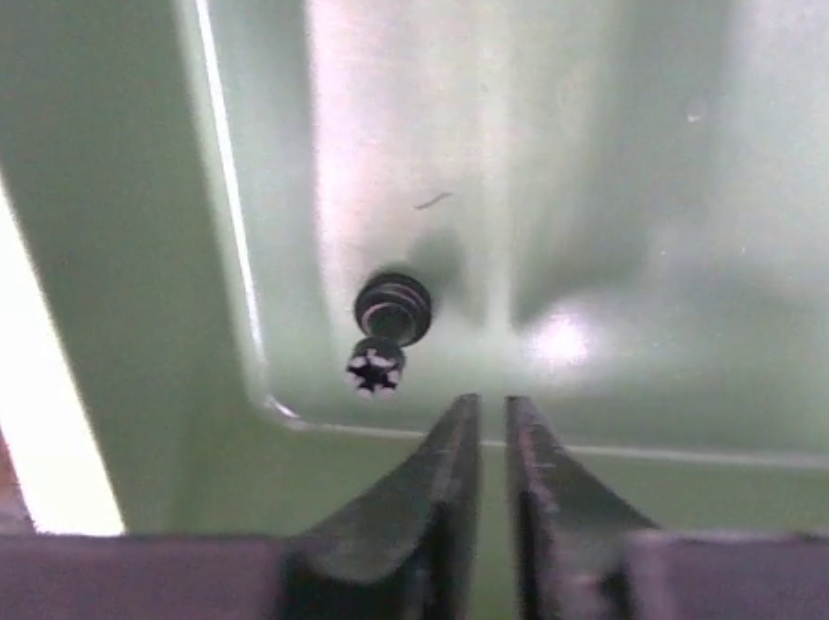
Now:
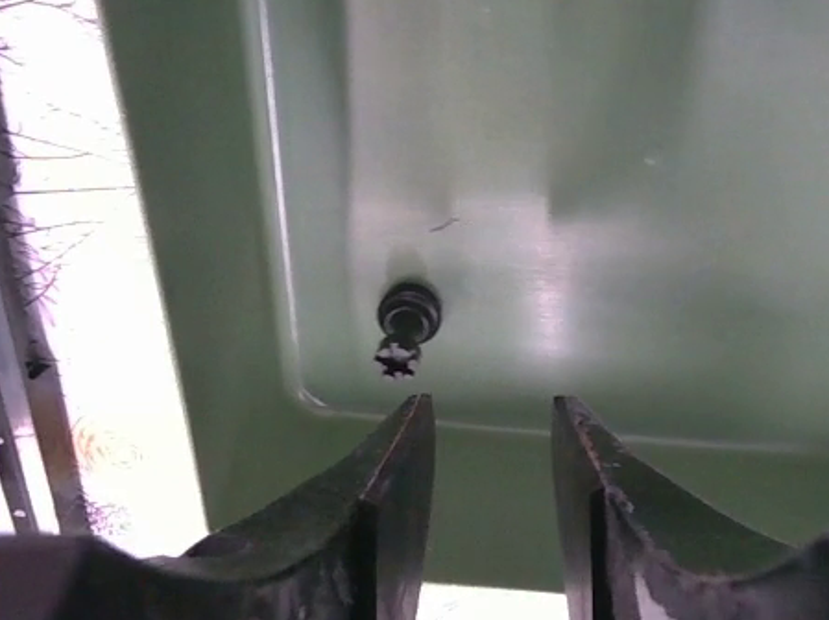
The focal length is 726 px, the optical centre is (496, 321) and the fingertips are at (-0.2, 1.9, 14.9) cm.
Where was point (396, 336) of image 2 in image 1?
[374, 341]
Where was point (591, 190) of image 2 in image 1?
[614, 158]
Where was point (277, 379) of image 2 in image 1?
[239, 386]
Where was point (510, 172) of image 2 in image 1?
[512, 134]
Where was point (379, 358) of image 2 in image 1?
[353, 369]
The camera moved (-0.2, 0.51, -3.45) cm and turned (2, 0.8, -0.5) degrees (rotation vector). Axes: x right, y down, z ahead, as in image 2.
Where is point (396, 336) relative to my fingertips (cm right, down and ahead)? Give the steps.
In image 1: (374, 341)
Lens distortion: small
Corrected for the turn = (374, 341) rotated by (-2, -0.8, 0.5) degrees = (363, 365)
Parallax in x = 363 - 396 = -33 px
Pixels from centre = 363 - 496 = -133 px
Depth = (focal length × move right - pixels from centre × move ahead) / parallax = (726 × (-0.2) - (-133) × (-3.45)) / (-33) = (-145.2 - 458.85) / (-33) = -604.05 / (-33) = 18.3 cm
Right of the camera = (x - centre x) × depth / focal length = (396 - 496) × 18.3 / 726 = -2.5 cm
Down from the camera = (y - centre y) × depth / focal length = (336 - 321) × 18.3 / 726 = 0.4 cm
From the fingertips = (right, down, depth) - fingertips = (-2.5, 0.4, 18.3) - (-0.2, 1.9, 14.9) = (-2.3, -1.5, 3.4) cm
Between the fingers? no
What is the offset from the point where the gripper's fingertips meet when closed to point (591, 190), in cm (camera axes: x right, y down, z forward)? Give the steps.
In image 1: (614, 158)
Lens distortion: small
Corrected for the turn = (614, 158) rotated by (-2, -0.8, 0.5) degrees = (604, 186)
Parallax in x = 604 - 591 = 13 px
Pixels from centre = 604 - 496 = 108 px
Depth = (focal length × move right - pixels from centre × move ahead) / parallax = (726 × (-0.2) - 108 × (-3.45)) / 13 = (-145.2 - (-372.6)) / 13 = 227.4 / 13 = 17.5 cm
Right of the camera = (x - centre x) × depth / focal length = (591 - 496) × 17.5 / 726 = 2.3 cm
Down from the camera = (y - centre y) × depth / focal length = (190 - 321) × 17.5 / 726 = -3.2 cm
From the fingertips = (right, down, depth) - fingertips = (2.3, -3.2, 17.5) - (-0.2, 1.9, 14.9) = (2.5, -5.1, 2.6) cm
Between the fingers? no
